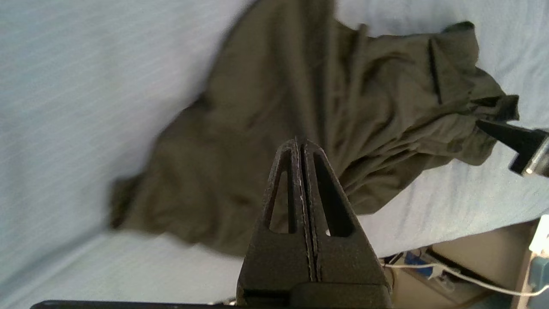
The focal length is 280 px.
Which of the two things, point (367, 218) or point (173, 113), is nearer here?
point (173, 113)

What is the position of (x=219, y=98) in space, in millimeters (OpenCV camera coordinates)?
(-50, -50, 248)

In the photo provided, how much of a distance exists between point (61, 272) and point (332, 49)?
31.2 centimetres

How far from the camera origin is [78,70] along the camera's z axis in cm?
20.8

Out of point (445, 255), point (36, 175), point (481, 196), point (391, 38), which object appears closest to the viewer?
point (36, 175)

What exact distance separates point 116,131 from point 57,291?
0.145 meters

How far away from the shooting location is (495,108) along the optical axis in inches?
16.72

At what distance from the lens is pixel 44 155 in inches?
8.15

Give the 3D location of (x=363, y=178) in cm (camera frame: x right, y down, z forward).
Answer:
(10.5, 2.7, 33.4)

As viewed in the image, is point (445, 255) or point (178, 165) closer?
point (178, 165)

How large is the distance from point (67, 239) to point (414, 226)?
0.465 meters

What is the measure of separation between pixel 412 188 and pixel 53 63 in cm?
44.6

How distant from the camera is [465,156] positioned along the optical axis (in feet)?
1.468

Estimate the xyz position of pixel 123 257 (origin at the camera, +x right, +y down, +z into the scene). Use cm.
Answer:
(-13.8, 9.2, 25.0)

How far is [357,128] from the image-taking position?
0.305m

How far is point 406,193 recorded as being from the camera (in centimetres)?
42.0

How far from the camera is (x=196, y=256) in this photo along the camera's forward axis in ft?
0.934

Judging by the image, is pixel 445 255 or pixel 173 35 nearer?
pixel 173 35

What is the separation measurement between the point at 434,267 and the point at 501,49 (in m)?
1.068

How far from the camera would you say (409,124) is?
1.101 feet

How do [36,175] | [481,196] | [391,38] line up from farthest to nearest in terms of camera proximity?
[481,196] > [391,38] > [36,175]

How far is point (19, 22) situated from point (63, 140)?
8.1 cm

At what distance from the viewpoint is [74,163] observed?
8.55 inches
